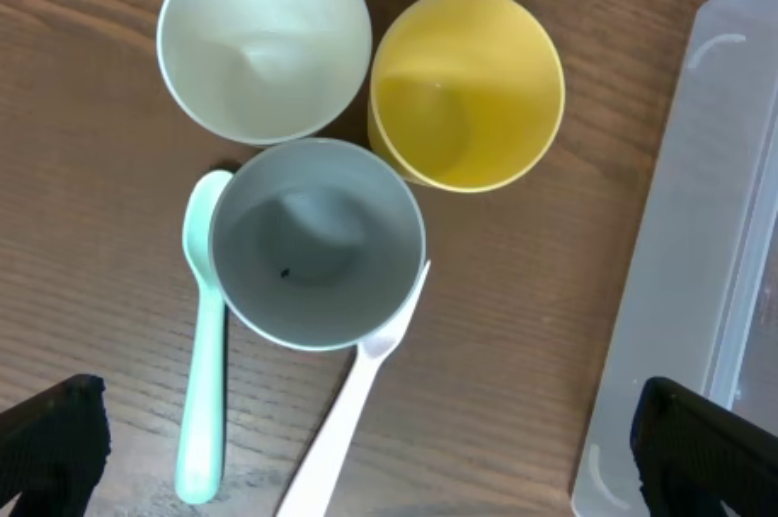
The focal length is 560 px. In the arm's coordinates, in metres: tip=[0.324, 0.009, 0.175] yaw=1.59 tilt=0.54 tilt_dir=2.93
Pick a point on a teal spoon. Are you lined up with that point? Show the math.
Teal spoon: at (198, 473)
Where the gripper would land: (315, 315)
Gap right in the picture ≈ -0.052 m
Gap up in the picture ≈ -0.083 m
Picture right, in the arm's axes = (cos(yaw), sin(yaw)) = (cos(1.59), sin(1.59)) = (-0.019, 1.000)
Picture up, in the arm's axes = (-sin(yaw), cos(yaw)) = (-1.000, -0.019)
Move = gap right × picture right + gap up × picture up = -0.052 × (-0.019, 1.000) + (-0.083) × (-1.000, -0.019) = (0.084, -0.050) m
New position = tip + move = (0.324, 0.009) + (0.084, -0.050) = (0.408, -0.041) m
Length of the move = √(0.084² + (-0.050)²) = 0.098 m
Lined up (within 0.02 m)? 0.098 ≥ 0.02, so no
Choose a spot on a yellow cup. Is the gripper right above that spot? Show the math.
Yellow cup: at (467, 73)
Where the gripper would land: (315, 315)
Gap right in the picture ≈ 0.074 m
Gap up in the picture ≈ 0.114 m
Picture right, in the arm's axes = (cos(yaw), sin(yaw)) = (cos(1.59), sin(1.59)) = (-0.019, 1.000)
Picture up, in the arm's axes = (-sin(yaw), cos(yaw)) = (-1.000, -0.019)
Move = gap right × picture right + gap up × picture up = 0.074 × (-0.019, 1.000) + 0.114 × (-1.000, -0.019) = (-0.115, 0.072) m
New position = tip + move = (0.324, 0.009) + (-0.115, 0.072) = (0.209, 0.081) m
Length of the move = √((-0.115)² + 0.072²) = 0.136 m
Lined up (within 0.02 m)? 0.136 ≥ 0.02, so no
